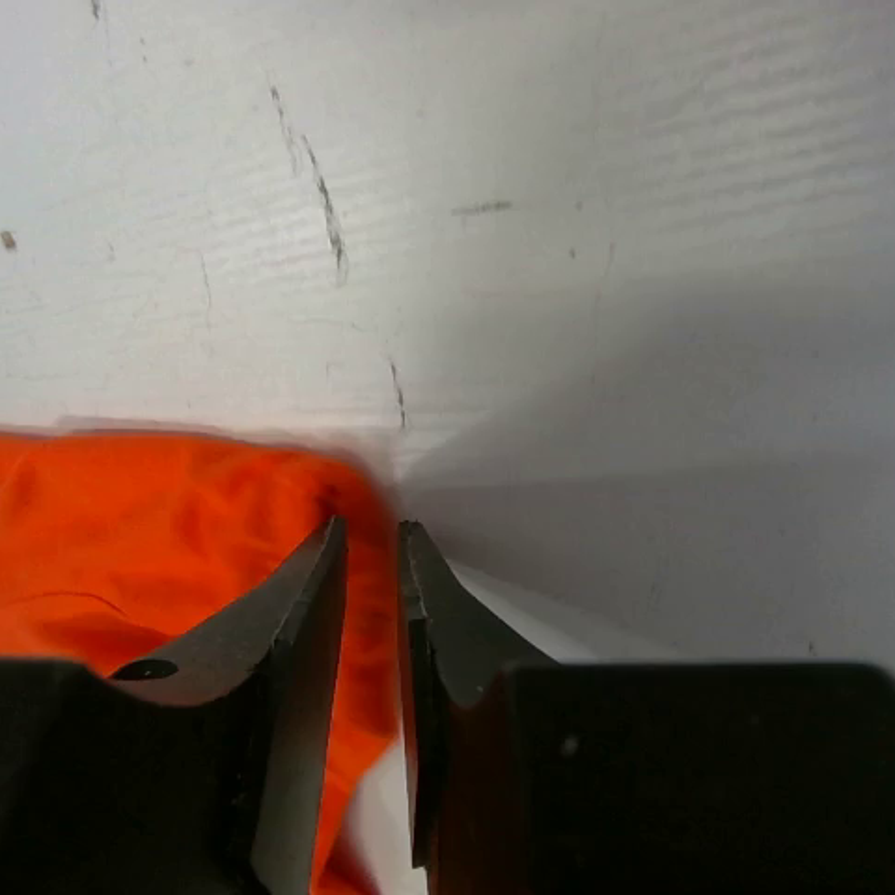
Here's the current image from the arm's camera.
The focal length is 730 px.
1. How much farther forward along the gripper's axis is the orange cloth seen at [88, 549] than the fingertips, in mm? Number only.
38
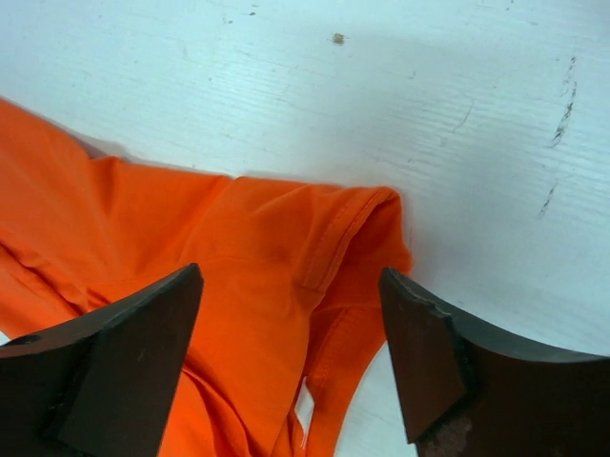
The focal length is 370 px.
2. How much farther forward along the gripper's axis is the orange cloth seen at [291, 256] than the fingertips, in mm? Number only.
39
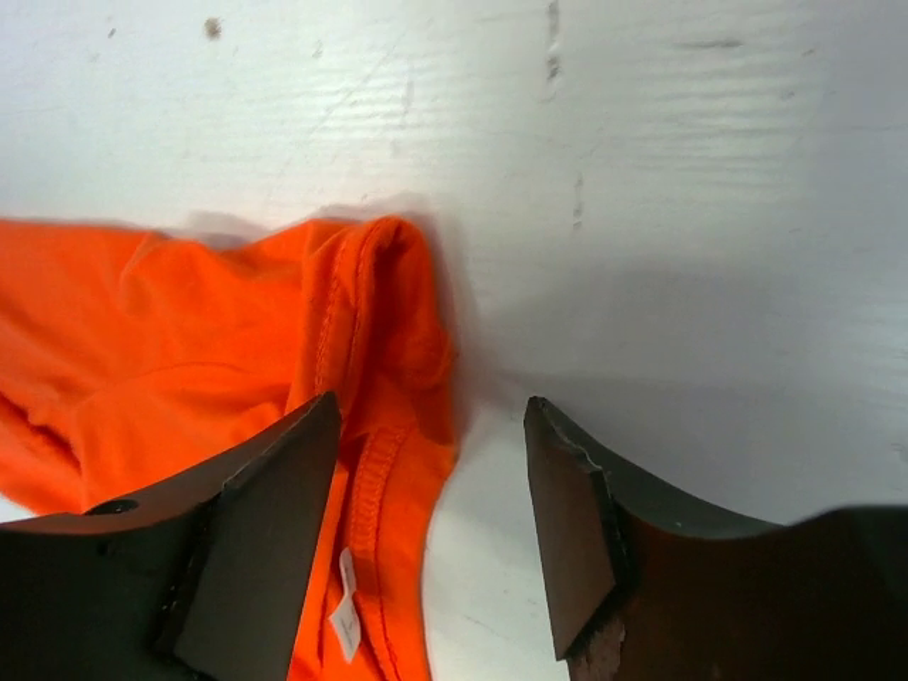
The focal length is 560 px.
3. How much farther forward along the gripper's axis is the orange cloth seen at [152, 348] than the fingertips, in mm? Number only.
67
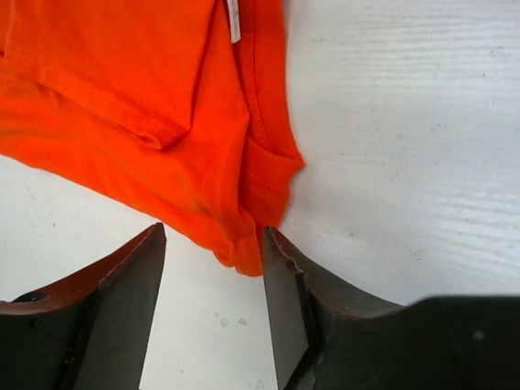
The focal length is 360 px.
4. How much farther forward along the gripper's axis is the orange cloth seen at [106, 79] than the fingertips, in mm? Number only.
127
